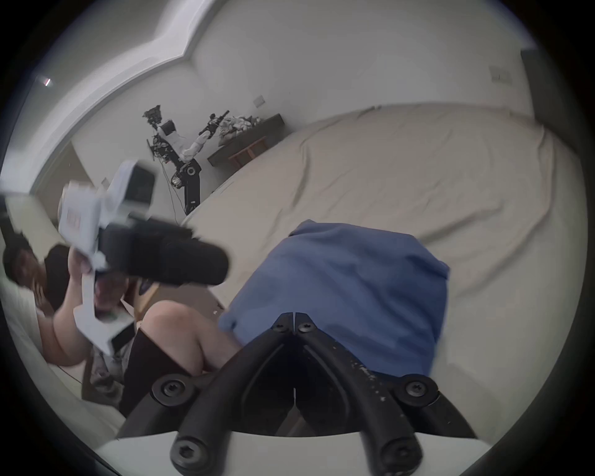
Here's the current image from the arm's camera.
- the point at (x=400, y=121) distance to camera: 568 mm
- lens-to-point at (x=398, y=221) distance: 234 mm
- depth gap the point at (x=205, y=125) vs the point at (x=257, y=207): 1363 mm
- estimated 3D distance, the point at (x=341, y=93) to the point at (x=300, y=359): 1606 mm
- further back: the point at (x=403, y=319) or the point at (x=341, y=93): The point at (x=341, y=93)
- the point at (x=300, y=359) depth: 78 mm
